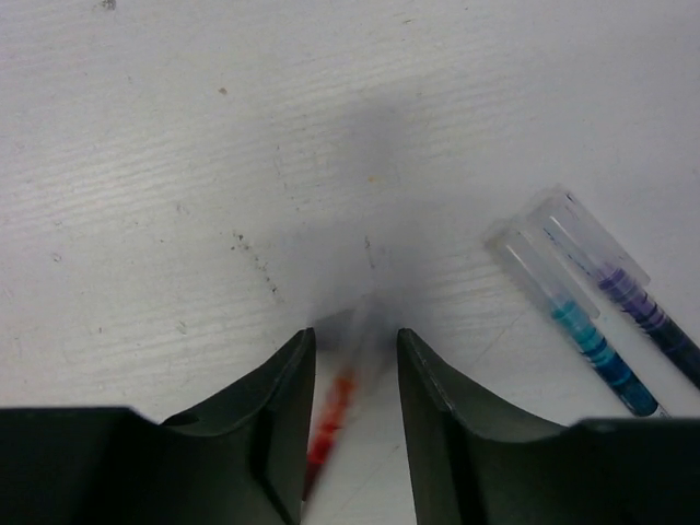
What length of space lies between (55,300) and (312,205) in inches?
3.91

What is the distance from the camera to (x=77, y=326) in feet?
0.506

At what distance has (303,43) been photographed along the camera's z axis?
127 mm

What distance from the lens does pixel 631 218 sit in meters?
0.138

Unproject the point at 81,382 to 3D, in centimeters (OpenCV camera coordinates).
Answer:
(-10.4, 4.3, 16.0)

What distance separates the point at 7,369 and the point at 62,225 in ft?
0.206

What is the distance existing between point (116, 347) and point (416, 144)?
128 mm

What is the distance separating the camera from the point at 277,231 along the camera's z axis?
14.3 centimetres

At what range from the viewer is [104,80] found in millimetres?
132

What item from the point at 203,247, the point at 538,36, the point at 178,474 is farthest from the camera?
the point at 203,247

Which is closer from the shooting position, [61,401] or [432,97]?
[432,97]

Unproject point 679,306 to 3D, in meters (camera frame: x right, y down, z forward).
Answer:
(0.109, 0.013, 0.145)

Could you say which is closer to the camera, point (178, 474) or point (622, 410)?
point (178, 474)

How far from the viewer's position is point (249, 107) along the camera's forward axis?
0.133m

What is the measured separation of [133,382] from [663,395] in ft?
0.636

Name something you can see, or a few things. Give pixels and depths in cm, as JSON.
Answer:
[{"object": "teal pen", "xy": [591, 345], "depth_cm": 14.8}, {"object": "blurred red pen", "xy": [329, 420], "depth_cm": 16.1}, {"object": "purple pen", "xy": [629, 296], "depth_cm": 14.4}]

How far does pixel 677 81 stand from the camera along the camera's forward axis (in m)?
0.127

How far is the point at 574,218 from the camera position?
0.453 ft
